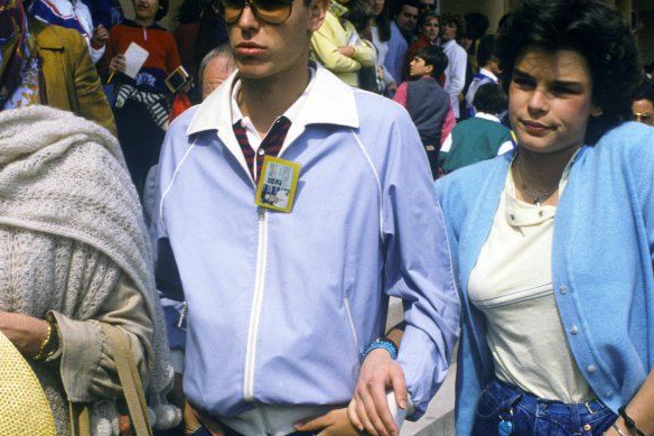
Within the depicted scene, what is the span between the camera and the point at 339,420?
2.63 m

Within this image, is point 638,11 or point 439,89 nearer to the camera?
point 439,89

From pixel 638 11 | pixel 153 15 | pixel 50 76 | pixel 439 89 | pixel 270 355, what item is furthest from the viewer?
pixel 638 11

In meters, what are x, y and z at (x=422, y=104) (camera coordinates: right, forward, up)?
(0.78, 9.66, 0.93)

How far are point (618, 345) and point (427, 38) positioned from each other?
9562 mm

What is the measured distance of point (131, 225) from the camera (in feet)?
8.65

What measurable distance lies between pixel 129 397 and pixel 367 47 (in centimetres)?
604

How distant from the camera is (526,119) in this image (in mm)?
2985

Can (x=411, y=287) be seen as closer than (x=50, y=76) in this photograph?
Yes

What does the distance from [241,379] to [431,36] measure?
390 inches

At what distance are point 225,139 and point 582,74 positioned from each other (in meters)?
0.91

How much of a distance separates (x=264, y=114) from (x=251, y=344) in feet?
1.88

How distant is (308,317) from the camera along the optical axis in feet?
8.62

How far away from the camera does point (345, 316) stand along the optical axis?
8.73 ft

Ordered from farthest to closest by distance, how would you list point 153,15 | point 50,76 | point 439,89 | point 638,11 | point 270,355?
1. point 638,11
2. point 439,89
3. point 153,15
4. point 50,76
5. point 270,355

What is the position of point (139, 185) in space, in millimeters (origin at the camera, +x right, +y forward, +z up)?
(-1230, 7586, 214)

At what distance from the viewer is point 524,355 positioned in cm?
297

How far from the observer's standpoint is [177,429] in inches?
114

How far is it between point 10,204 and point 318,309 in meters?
0.73

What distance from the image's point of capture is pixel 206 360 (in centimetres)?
268

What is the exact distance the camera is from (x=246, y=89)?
283 centimetres

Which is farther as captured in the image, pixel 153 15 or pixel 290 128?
pixel 153 15

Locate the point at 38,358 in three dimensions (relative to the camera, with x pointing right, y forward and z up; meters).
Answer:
(-0.62, 2.45, -0.30)
